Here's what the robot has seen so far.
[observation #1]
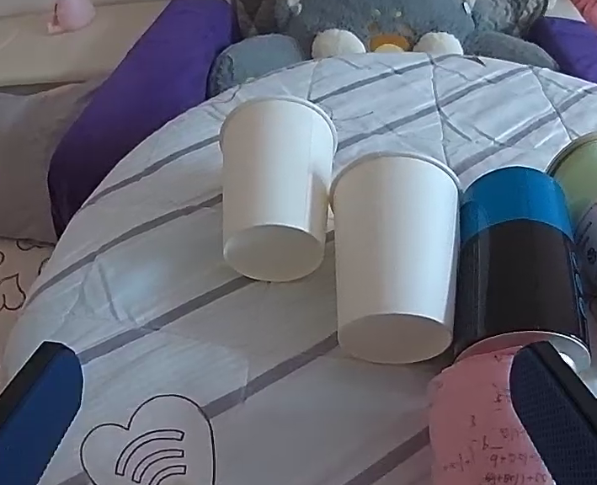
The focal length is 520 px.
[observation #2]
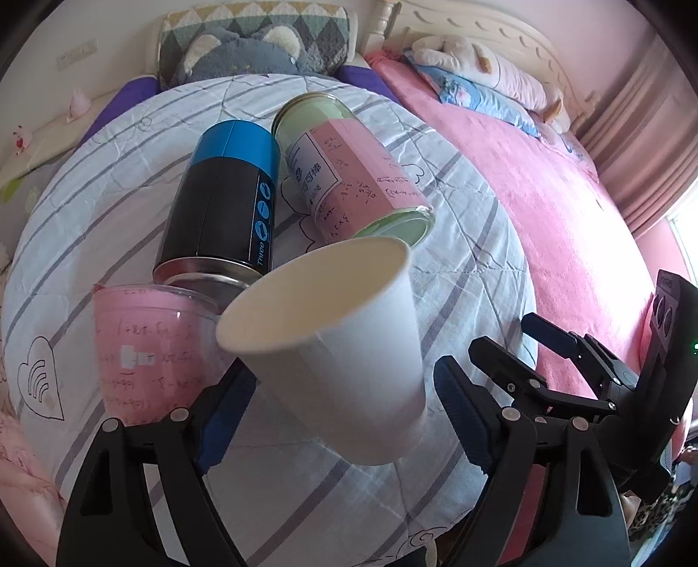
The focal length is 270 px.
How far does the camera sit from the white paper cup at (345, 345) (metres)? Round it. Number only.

0.06

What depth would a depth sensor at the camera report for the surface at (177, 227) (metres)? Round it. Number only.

0.11

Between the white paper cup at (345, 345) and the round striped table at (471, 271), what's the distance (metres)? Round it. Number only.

0.17

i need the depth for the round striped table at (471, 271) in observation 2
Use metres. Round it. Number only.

0.20

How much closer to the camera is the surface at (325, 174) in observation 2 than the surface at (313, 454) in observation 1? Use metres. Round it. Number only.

0.08

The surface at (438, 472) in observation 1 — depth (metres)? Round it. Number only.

0.18

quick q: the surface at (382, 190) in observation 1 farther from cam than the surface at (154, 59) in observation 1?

no

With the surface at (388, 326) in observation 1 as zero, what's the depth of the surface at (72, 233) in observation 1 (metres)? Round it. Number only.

0.10

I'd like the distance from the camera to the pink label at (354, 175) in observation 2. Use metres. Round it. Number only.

0.13

